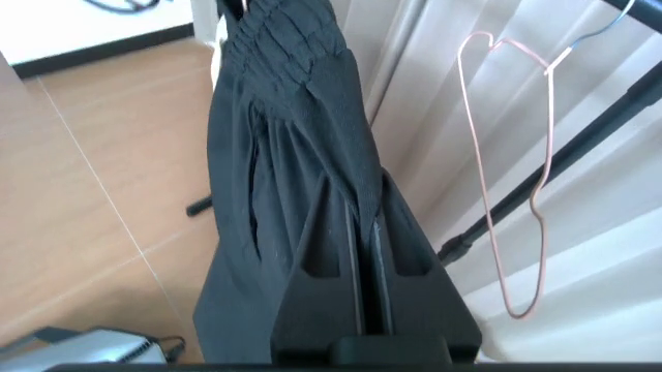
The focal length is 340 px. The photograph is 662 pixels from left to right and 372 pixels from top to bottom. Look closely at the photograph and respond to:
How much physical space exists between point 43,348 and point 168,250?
48.9 centimetres

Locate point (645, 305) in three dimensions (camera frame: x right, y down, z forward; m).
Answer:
(0.737, 0.277, 0.760)

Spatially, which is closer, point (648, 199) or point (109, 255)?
point (648, 199)

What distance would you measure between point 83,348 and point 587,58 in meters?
1.303

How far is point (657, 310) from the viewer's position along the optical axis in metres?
0.746

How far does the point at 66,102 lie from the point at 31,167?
15.37 inches

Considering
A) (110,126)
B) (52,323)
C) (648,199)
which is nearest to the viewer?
(648,199)

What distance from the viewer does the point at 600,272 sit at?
31.84 inches

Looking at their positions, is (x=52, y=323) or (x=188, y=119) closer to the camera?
(x=52, y=323)

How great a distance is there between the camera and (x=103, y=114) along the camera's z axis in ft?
5.057

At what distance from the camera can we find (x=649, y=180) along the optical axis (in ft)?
2.096

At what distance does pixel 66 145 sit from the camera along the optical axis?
1.398 metres

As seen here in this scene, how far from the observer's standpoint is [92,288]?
1.117 meters

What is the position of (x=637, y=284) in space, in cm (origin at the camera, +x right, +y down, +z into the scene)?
(70.9, 22.6, 75.1)

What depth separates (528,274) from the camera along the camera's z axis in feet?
3.264

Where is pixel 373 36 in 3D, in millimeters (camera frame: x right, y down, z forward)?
(129, -445, 974)

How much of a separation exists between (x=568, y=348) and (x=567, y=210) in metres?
0.511

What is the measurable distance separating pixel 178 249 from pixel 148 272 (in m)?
0.128

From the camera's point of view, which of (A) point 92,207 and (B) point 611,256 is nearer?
(B) point 611,256

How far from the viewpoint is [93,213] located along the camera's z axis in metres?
1.263

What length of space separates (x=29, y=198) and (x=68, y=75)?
2.409ft

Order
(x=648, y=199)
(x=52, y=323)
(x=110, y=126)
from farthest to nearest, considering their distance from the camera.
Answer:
(x=110, y=126) > (x=52, y=323) > (x=648, y=199)

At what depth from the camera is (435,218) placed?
3.899ft
